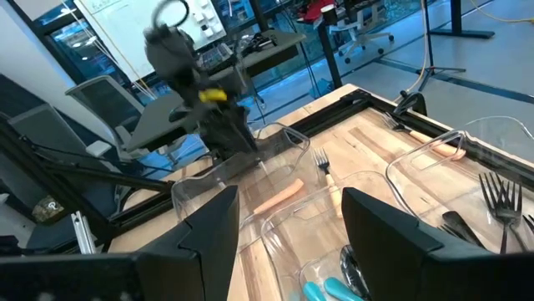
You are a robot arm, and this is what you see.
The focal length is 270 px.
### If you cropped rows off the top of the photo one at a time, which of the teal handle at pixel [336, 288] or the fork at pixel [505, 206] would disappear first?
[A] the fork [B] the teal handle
A

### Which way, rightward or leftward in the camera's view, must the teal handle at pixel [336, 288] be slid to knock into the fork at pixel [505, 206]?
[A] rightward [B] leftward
A

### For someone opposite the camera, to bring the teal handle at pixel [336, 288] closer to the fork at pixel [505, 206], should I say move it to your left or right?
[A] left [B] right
A

